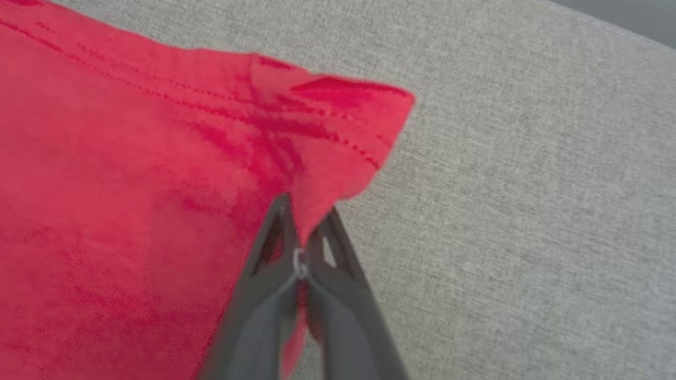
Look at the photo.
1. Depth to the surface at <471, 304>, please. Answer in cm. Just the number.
15
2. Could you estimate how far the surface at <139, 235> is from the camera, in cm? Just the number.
13
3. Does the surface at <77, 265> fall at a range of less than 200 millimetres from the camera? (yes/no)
yes
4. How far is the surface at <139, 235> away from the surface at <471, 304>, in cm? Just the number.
11
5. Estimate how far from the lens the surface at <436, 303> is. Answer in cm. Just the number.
15
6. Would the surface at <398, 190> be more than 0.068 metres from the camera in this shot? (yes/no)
yes
